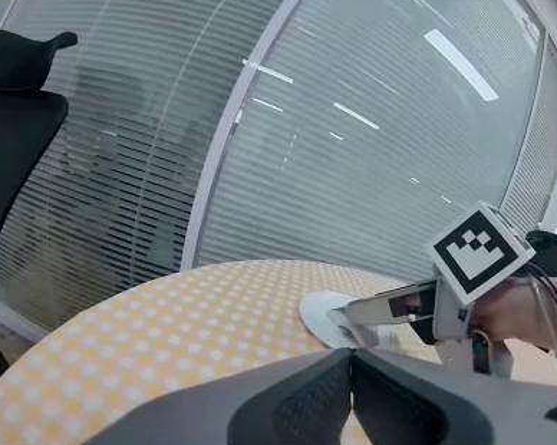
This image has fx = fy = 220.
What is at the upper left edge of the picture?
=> Part of a black chair
Out of the plate at (323,309) and the point at (473,61), which one is the farther away?
=> point at (473,61)
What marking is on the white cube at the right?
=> It has a black and white square marker pattern, like a fiducial tag.
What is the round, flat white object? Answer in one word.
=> Plate
